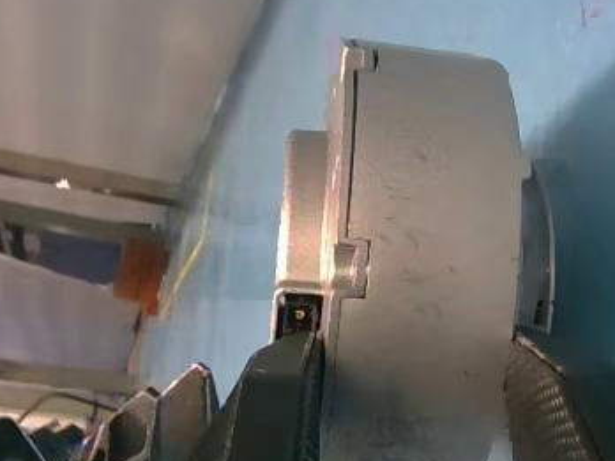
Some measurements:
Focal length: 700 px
Which object lies further away from the lens, the surface at x=578, y=380 or the surface at x=539, y=202? -> the surface at x=539, y=202
What's nearer the camera in this picture, the surface at x=168, y=117 or the surface at x=113, y=13? -> the surface at x=113, y=13
the surface at x=43, y=175 or the surface at x=370, y=161 nearer to camera -> the surface at x=370, y=161
Give me the range from the camera to the surface at x=152, y=276. -> about 41.4 inches
Estimate, in the real 3D scene, the distance from the surface at x=370, y=161 to the surface at x=168, y=117. -> about 31.9 inches
Distance from the surface at x=43, y=175 to the surface at x=113, y=13? -> about 13.2 inches
